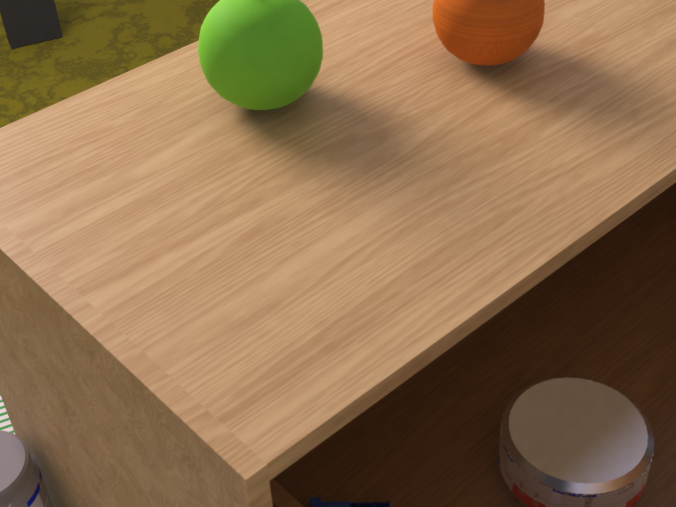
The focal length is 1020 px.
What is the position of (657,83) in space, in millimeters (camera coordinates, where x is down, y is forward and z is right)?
(-102, 615, 192)

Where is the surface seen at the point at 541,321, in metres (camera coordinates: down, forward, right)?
(0.046, 0.694, 0.138)

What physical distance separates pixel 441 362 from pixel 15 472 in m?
0.285

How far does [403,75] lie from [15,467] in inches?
13.97

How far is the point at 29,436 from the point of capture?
0.690 metres

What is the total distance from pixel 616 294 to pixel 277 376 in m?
0.347

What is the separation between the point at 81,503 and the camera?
0.664 meters

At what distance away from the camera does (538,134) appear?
57.8 cm

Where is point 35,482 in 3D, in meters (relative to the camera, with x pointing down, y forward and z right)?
(0.152, 0.678, -0.201)

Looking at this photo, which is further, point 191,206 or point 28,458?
point 28,458

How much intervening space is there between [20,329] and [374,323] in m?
0.217

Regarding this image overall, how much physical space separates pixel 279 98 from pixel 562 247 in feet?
0.610

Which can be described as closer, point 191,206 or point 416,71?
point 191,206

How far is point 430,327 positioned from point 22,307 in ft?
0.730

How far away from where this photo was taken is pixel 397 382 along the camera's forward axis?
0.449 m

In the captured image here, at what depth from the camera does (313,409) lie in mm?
428

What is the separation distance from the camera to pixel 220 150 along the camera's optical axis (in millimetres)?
579

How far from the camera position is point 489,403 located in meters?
0.640

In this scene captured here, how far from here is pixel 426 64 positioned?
0.643 m

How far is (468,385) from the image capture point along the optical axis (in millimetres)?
652
